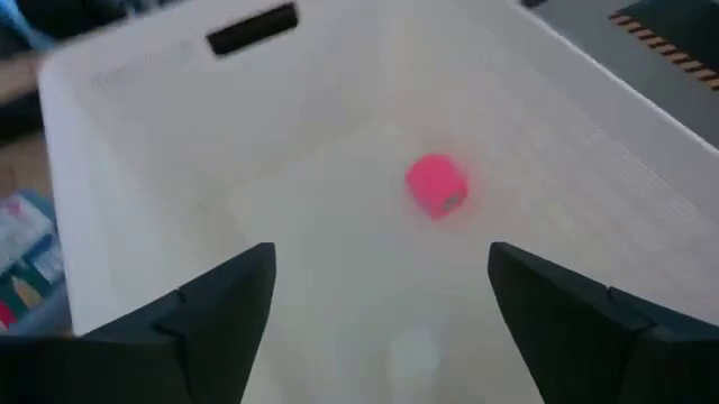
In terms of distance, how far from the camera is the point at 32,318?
1.088 feet

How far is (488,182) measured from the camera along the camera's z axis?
0.346 meters

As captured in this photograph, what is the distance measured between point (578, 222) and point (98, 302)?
30.5cm

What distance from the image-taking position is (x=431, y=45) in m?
0.325

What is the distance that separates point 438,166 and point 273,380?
257mm

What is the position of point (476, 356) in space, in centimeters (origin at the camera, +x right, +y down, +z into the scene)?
(10.5, 13.6, 32.1)

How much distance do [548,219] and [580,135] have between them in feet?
0.272

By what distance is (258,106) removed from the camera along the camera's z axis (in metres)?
0.357

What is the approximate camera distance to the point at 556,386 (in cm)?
7.9

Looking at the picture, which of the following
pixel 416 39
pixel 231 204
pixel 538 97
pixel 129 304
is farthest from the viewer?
pixel 231 204

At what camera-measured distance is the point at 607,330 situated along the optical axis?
0.214 ft

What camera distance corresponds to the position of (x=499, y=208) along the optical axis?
1.142 feet

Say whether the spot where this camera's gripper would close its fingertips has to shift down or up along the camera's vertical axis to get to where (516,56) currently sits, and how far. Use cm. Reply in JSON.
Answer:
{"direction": "up", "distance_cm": 12.0}

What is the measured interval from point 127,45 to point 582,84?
0.312 meters

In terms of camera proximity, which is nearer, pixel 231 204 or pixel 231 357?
pixel 231 357

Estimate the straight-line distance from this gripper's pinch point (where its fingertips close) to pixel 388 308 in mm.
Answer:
255

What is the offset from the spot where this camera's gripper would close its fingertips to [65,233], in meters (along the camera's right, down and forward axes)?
(-0.157, -0.003, 0.072)

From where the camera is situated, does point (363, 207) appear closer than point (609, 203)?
No

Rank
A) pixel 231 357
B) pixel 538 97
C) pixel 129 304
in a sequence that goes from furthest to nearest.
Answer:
pixel 538 97 > pixel 129 304 > pixel 231 357

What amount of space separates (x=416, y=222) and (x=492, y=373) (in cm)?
15.6

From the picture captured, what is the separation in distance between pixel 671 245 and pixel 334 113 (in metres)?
0.316

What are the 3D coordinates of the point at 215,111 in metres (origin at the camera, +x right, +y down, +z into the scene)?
(-0.132, -0.084, 0.338)

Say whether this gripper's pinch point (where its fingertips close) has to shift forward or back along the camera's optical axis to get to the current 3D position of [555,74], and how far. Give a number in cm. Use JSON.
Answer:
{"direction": "forward", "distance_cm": 12.3}

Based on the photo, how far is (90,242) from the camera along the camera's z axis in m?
0.195

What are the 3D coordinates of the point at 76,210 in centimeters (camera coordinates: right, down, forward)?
(-15.4, 0.4, 19.8)

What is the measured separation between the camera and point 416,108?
0.403 m
